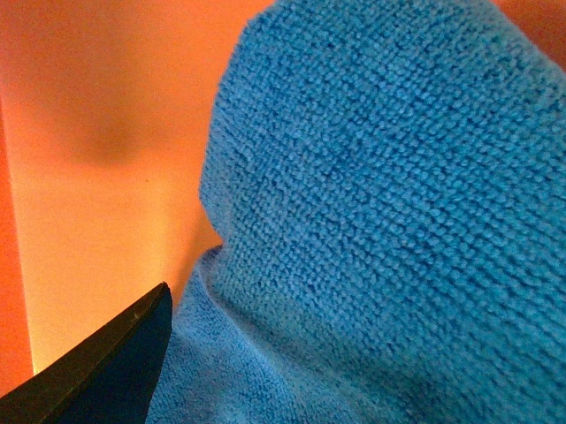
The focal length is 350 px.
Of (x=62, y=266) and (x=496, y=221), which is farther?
(x=62, y=266)

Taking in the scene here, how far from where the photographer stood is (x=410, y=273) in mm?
66

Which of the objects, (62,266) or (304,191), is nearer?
(304,191)

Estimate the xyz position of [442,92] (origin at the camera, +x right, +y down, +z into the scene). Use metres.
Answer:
(0.030, -0.023, 0.065)

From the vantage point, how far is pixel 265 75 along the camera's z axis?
0.07 metres

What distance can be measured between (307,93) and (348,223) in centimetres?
2.7

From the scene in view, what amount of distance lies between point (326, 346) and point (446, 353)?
2.4 cm

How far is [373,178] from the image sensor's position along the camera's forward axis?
6.7 cm

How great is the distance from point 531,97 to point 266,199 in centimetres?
5.2

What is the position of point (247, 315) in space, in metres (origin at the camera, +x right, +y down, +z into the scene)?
(-0.009, 0.024, 0.086)

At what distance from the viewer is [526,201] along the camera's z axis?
0.200 ft

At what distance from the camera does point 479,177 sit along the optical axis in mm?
63

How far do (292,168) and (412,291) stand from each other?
33 mm

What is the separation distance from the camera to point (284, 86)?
70 millimetres

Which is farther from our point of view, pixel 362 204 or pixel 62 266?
pixel 62 266

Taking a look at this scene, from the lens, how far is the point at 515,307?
6.1 cm

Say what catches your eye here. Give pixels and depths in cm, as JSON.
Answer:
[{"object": "bright blue towel", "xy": [380, 212], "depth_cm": 6.7}]

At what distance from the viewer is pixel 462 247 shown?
0.208 feet
